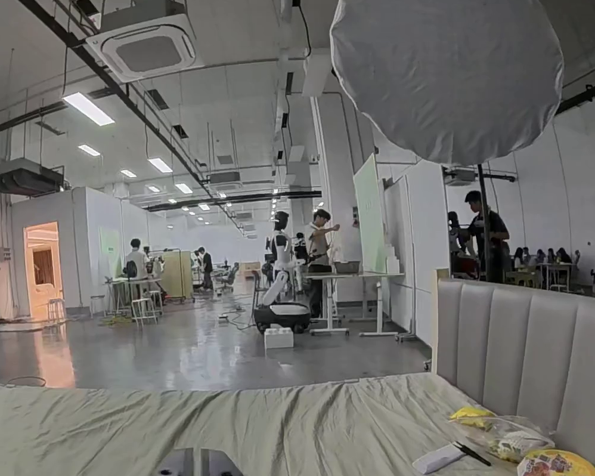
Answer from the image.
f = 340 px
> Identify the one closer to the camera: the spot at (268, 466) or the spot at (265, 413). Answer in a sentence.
Between the spot at (268, 466) and the spot at (265, 413), the lens is nearest to the spot at (268, 466).
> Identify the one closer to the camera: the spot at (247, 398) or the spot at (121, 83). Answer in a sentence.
Between the spot at (247, 398) and the spot at (121, 83), the lens is nearest to the spot at (247, 398).
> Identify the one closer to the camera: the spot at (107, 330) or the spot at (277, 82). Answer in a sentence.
Between the spot at (107, 330) and the spot at (277, 82), the lens is nearest to the spot at (107, 330).
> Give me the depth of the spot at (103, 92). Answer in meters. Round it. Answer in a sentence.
In this image, the depth of the spot at (103, 92) is roughly 4.2 m.
